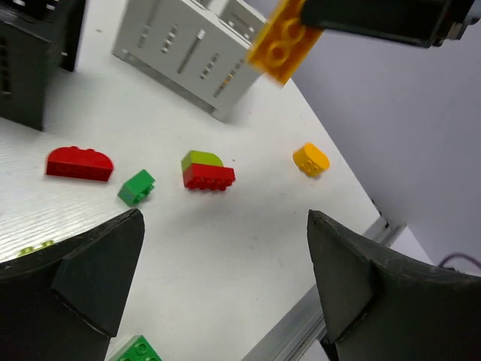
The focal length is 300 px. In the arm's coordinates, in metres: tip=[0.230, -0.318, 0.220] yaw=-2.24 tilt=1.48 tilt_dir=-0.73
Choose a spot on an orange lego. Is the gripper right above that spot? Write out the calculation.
Orange lego: pixel (284, 41)
Spot straight below the gripper: (116, 293)
Gap right in the image ≈ 0.021 m
Gap up in the image ≈ 0.122 m
Image right, in the arm's axes = (cos(yaw), sin(yaw)) = (cos(-2.24), sin(-2.24)) = (-0.620, -0.784)
Image up, in the arm's axes = (-sin(yaw), cos(yaw)) = (0.784, -0.620)
Move = gap right * image right + gap up * image up = 0.021 * (-0.620, -0.784) + 0.122 * (0.784, -0.620) = (0.083, -0.092) m
New position = tip + move = (0.230, -0.318) + (0.083, -0.092) = (0.313, -0.410) m
Distance to move = sqrt(0.083^2 + (-0.092)^2) = 0.124 m
Lined up (within 0.02 m)? 0.124 >= 0.02, so no
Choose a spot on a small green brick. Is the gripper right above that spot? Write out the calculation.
Small green brick: pixel (196, 157)
Spot straight below the gripper: (116, 293)
Gap right in the image ≈ 0.055 m
Gap up in the image ≈ 0.169 m
Image right, in the arm's axes = (cos(yaw), sin(yaw)) = (cos(-2.24), sin(-2.24)) = (-0.620, -0.784)
Image up, in the arm's axes = (-sin(yaw), cos(yaw)) = (0.784, -0.620)
Move = gap right * image right + gap up * image up = 0.055 * (-0.620, -0.784) + 0.169 * (0.784, -0.620) = (0.098, -0.148) m
New position = tip + move = (0.230, -0.318) + (0.098, -0.148) = (0.328, -0.466) m
Distance to move = sqrt(0.098^2 + (-0.148)^2) = 0.178 m
Lined up (within 0.02 m)? 0.178 >= 0.02, so no
